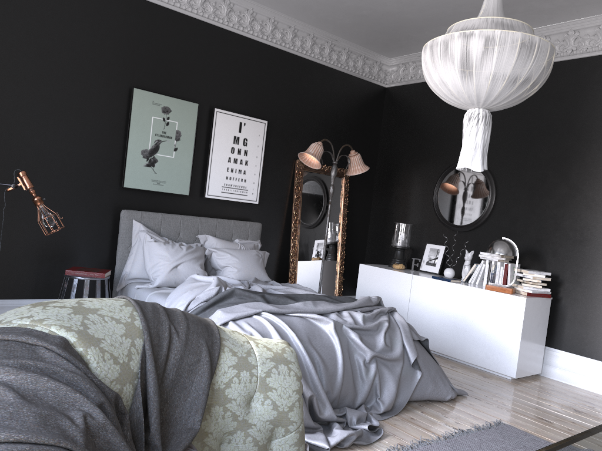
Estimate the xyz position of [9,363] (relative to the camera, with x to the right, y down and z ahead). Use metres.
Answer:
(-0.60, 0.26, 1.07)

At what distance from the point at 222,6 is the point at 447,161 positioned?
11.3 feet

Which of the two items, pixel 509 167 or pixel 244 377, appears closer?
pixel 244 377

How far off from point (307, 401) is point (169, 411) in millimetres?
2062

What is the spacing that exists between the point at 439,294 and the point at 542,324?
113cm

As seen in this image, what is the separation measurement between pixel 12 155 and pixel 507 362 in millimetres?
5314

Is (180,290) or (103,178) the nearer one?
(180,290)

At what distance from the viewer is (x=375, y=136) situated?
7866 millimetres

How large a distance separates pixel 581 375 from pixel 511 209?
1.97 metres

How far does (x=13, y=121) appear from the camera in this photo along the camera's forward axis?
4.86 m

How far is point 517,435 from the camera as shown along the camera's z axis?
154 inches

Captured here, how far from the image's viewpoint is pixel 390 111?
7.81 metres

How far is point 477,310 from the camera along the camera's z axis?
5.75m

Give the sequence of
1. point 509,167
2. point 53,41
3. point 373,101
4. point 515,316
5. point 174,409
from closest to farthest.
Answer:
point 174,409 → point 53,41 → point 515,316 → point 509,167 → point 373,101

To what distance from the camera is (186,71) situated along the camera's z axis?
588cm

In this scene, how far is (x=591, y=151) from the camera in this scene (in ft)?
18.2

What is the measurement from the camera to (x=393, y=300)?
6.68m

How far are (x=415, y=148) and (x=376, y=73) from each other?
1.29 metres

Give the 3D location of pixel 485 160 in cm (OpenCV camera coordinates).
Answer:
(114, -47, 322)

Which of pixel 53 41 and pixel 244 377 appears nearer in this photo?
pixel 244 377

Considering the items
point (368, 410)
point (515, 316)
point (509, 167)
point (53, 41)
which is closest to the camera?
point (368, 410)

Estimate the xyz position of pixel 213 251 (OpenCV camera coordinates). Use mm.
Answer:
(-972, 174, 5764)

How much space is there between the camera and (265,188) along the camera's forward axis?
6.72 m
